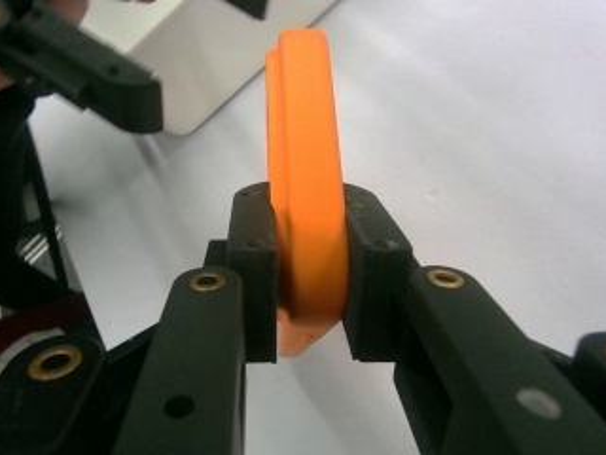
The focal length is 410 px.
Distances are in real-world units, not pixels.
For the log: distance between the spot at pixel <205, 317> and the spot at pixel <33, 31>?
9.5 cm
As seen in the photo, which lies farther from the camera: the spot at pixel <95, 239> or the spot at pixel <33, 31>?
the spot at pixel <95, 239>
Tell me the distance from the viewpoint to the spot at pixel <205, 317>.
6.5 cm
